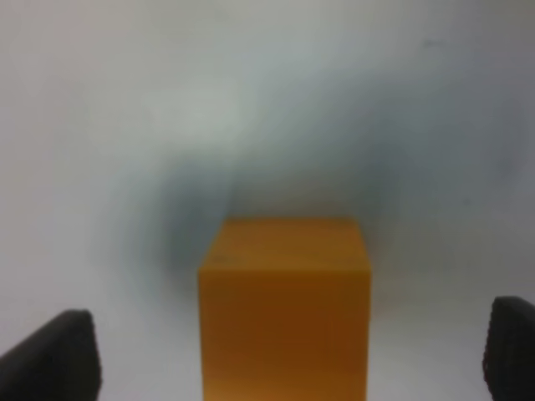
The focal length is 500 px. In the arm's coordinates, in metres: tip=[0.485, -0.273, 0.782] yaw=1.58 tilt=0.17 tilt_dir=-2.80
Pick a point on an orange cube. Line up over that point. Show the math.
Orange cube: at (284, 309)
Going straight down, the gripper lands at: (285, 332)
Gap right in the image: about 0.000 m
Gap up in the image: about 0.008 m
Image right, in the arm's axes = (cos(yaw), sin(yaw)) = (cos(1.58), sin(1.58)) = (-0.009, 1.000)
Image up, in the arm's axes = (-sin(yaw), cos(yaw)) = (-1.000, -0.009)
Move = gap right * image right + gap up * image up = 0.000 * (-0.009, 1.000) + 0.008 * (-1.000, -0.009) = (-0.008, 0.000) m
New position = tip + move = (0.485, -0.273) + (-0.008, 0.000) = (0.477, -0.273) m
Length of the move = sqrt((-0.008)^2 + 0.000^2) = 0.008 m
Lined up to begin with (within 0.02 m)? 0.008 < 0.02, so yes
